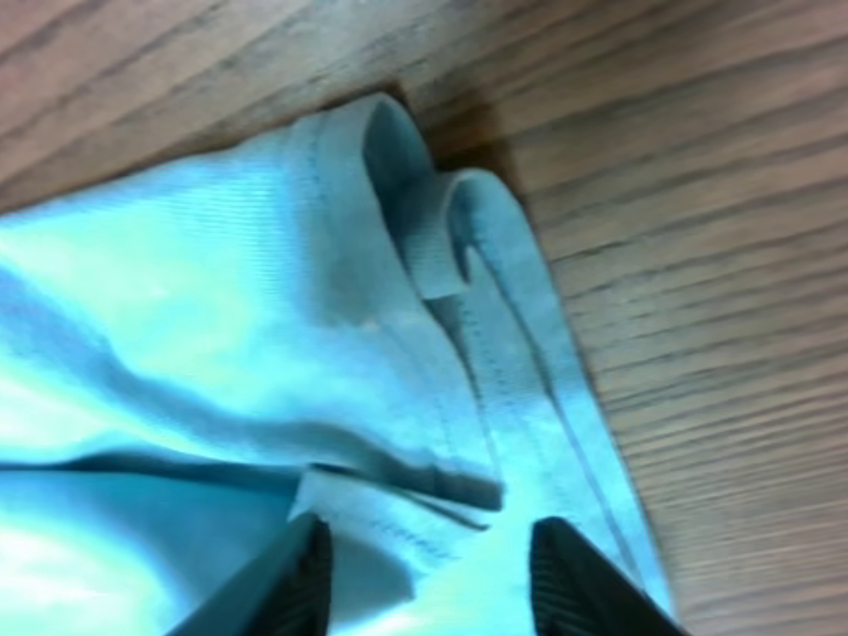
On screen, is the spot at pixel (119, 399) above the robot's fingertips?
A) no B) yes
B
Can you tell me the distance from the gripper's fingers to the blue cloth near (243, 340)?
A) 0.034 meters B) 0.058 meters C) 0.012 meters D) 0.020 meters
B
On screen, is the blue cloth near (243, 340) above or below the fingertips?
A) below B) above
B
